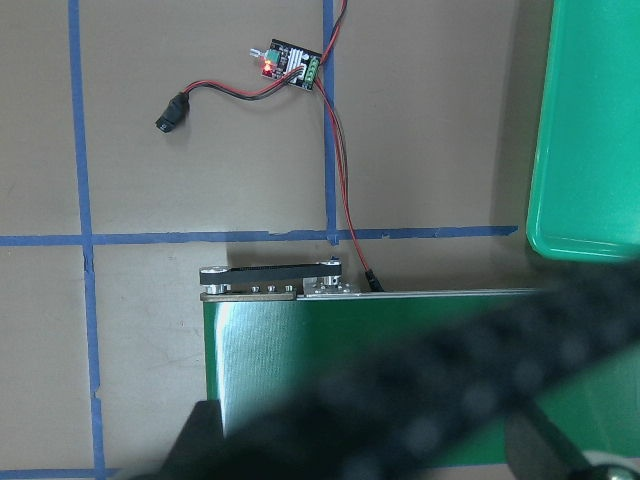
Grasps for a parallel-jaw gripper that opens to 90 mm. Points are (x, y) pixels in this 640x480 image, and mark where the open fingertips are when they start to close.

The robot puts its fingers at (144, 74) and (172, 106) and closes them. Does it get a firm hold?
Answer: No

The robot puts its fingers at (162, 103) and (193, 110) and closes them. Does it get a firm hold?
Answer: Yes

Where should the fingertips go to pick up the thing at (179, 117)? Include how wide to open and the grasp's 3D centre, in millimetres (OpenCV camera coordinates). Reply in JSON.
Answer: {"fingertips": [[160, 102], [193, 124]], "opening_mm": 36, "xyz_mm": [-138, -122, 440]}

